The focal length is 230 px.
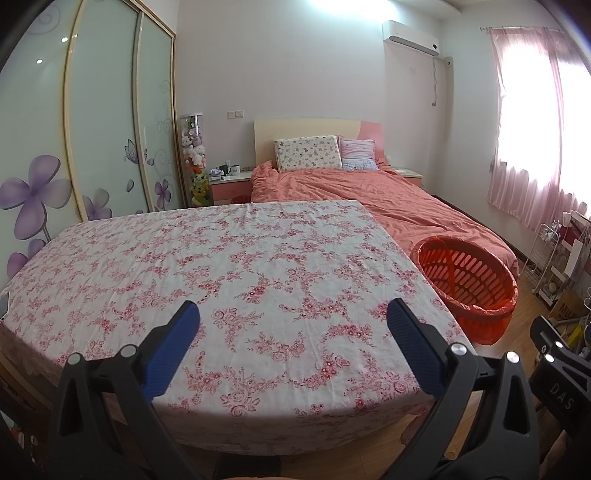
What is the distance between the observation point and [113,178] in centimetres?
107.2

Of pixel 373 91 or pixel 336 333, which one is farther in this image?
pixel 373 91

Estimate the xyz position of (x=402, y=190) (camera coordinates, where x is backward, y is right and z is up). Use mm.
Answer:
(-1678, 885, 421)

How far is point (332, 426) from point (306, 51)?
2802 millimetres

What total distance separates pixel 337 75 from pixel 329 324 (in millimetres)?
2642

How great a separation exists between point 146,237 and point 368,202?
130.2 cm

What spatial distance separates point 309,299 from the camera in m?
0.320

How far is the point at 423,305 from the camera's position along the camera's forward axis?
0.293 metres

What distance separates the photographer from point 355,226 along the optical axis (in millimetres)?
525

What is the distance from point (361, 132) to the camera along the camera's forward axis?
2.276m

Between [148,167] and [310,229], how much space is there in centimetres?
166.9

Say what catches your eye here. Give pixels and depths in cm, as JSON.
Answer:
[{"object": "floral tablecloth", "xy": [207, 259], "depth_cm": 41.1}, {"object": "basket", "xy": [467, 284], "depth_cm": 47.5}]

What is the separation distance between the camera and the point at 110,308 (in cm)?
27.4

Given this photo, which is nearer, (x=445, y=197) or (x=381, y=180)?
(x=381, y=180)

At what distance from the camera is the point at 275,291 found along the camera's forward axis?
33.4cm

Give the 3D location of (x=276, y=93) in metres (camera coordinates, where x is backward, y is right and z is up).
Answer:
(-2.036, -0.187, 1.564)

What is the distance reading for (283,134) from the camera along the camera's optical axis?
2.182 m

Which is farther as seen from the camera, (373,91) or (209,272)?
(373,91)
